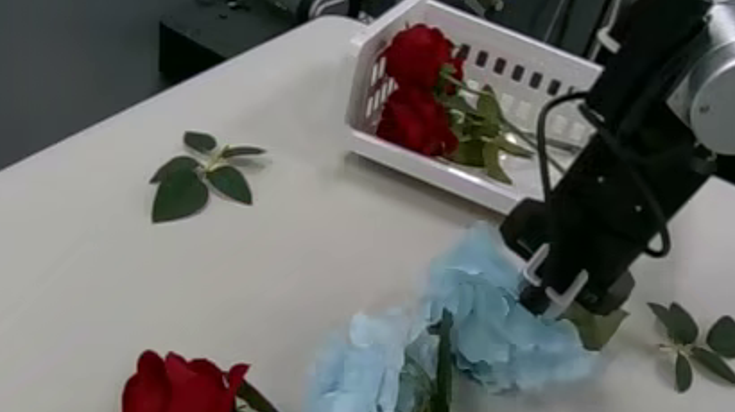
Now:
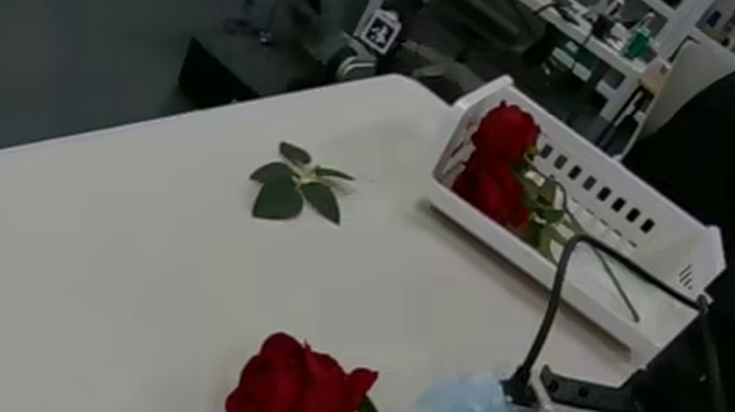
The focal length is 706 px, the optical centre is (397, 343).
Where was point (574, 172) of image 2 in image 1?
[518, 73]
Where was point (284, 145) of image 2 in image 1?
[188, 136]
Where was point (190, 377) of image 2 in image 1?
[86, 408]
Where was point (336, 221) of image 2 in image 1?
[247, 201]
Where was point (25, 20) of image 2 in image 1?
[4, 51]
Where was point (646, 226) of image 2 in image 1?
hidden
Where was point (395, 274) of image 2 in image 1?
[315, 241]
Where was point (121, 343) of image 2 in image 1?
[12, 392]
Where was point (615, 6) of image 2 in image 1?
out of view
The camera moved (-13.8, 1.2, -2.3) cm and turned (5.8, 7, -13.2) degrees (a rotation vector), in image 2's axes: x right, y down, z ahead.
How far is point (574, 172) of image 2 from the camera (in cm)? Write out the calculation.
In image 1: (518, 73)
Lens distortion: small
Without the rotation = (518, 73) rotated by (-5.8, -7, 13.2) degrees = (476, 179)
Disparity in x = 476 − 574 = -98 px
Pixels from centre = 476 − 397 = 79 px
Depth = (focal length × move right − pixels from centre × move ahead) / disparity = (706 × (-13.8) − 79 × (-2.3)) / (-98) = (-9742.8 − (-181.7)) / (-98) = -9561.1 / (-98) = 97.6 cm
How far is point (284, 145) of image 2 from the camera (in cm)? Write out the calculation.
In image 1: (188, 136)
Lens distortion: small
Without the rotation = (188, 136) rotated by (-5.8, -7, 13.2) degrees = (145, 152)
Disparity in x = 145 − 284 = -139 px
Pixels from centre = 145 − 397 = -252 px
Depth = (focal length × move right − pixels from centre × move ahead) / disparity = (706 × (-13.8) − (-252) × (-2.3)) / (-139) = (-9742.8 − 579.6) / (-139) = -10322.4 / (-139) = 74.3 cm
